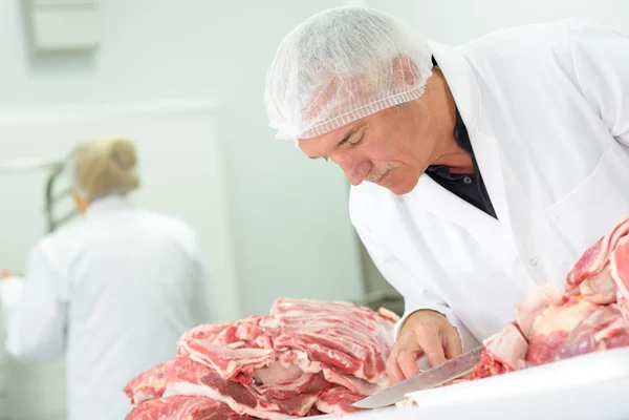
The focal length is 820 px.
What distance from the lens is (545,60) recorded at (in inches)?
60.3

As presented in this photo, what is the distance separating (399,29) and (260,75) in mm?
2657

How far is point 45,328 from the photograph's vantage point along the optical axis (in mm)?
2805

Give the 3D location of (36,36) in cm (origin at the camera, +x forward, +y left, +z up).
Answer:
(376, 127, 79)

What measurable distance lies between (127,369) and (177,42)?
181 centimetres

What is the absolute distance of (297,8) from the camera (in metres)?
4.04

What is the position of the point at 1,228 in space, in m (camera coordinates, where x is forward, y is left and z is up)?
(3.58, 1.36, -0.08)

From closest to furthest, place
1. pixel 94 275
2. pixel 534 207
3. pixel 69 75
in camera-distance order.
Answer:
pixel 534 207 < pixel 94 275 < pixel 69 75

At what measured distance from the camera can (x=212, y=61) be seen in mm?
4031

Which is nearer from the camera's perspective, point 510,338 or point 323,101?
point 510,338

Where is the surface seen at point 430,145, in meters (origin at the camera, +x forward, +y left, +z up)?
(1.49, -0.21, 0.12)

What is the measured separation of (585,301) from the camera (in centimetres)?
99

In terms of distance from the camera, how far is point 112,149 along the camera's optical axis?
2818mm

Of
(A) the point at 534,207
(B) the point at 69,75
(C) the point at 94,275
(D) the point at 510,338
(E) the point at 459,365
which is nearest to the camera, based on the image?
(D) the point at 510,338

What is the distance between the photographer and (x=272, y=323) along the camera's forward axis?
139 centimetres

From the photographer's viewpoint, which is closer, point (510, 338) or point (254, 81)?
point (510, 338)

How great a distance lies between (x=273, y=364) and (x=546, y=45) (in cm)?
78

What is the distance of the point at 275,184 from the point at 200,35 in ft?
2.66

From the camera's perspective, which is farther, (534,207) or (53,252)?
(53,252)

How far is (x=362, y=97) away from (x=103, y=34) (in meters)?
2.80

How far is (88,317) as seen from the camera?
2.77 metres

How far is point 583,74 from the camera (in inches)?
57.8

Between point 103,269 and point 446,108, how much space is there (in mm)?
1538
